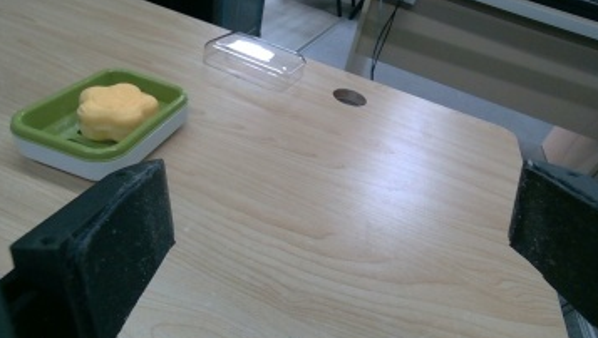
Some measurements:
the spot at pixel (x=121, y=126) depth (from camera) ... 12.2 inches
distant one of the spot at pixel (x=391, y=42), the spot at pixel (x=469, y=231) ... the spot at pixel (x=391, y=42)
the green dish near (x=46, y=119) to the spot at pixel (x=220, y=260) dist ... 7.5 inches
